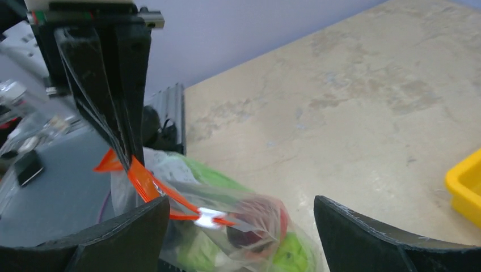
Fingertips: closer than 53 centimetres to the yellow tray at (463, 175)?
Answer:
yep
